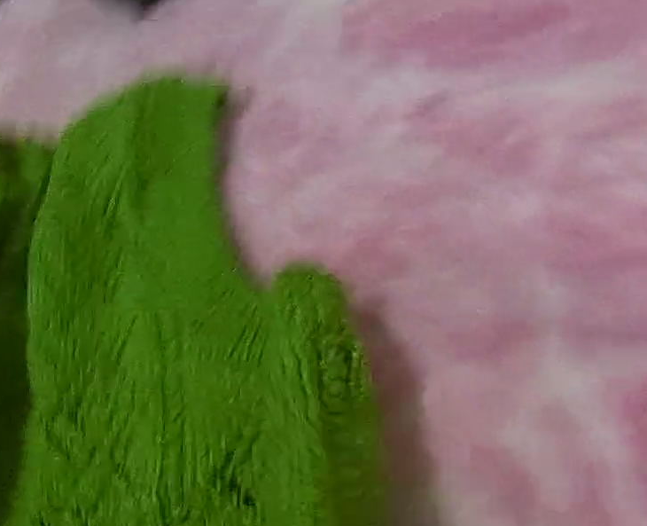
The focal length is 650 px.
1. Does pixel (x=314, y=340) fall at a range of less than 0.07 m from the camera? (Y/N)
N
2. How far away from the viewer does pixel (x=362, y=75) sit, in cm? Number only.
25.1
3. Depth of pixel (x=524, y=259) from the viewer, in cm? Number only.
17.9
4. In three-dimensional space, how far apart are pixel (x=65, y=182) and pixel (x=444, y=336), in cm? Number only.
15.9
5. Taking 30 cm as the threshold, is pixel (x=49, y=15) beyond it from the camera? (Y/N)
Y
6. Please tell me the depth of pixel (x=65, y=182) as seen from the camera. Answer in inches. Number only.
9.6
